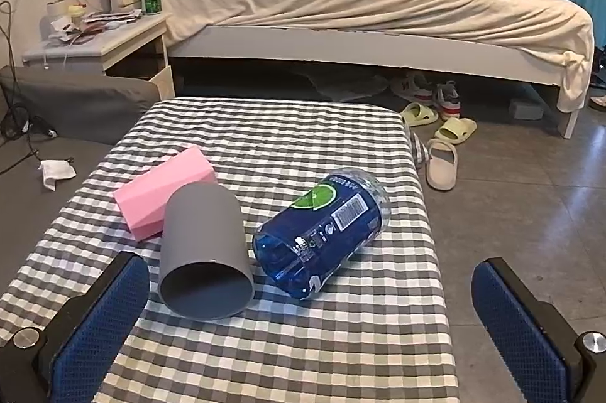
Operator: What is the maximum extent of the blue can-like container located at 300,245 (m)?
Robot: 0.122 m
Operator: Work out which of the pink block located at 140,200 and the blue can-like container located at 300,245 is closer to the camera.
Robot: the blue can-like container
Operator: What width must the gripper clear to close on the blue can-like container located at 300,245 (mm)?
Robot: 61 mm
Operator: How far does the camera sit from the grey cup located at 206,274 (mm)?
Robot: 300 mm
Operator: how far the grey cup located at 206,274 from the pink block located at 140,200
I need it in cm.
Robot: 9.0 cm
